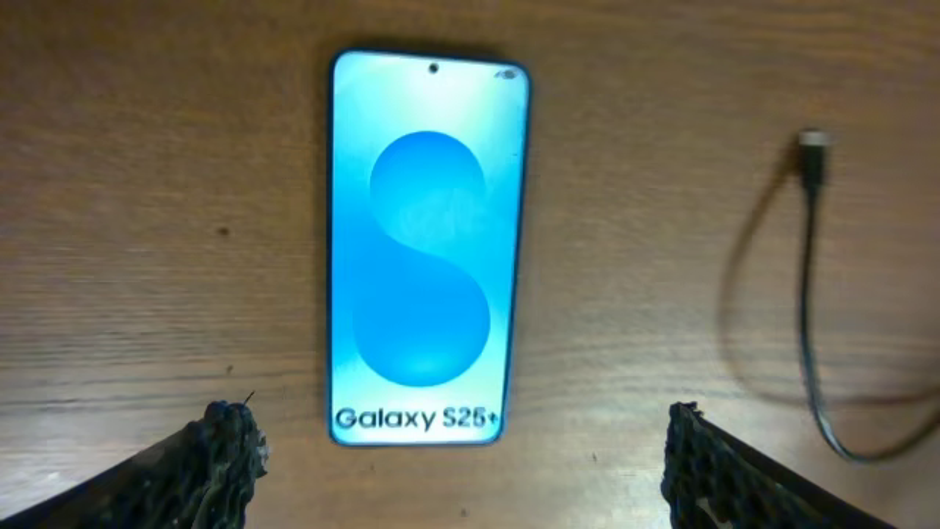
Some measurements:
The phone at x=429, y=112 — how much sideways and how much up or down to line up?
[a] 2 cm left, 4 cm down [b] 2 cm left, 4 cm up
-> b
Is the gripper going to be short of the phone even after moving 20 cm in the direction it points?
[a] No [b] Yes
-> a
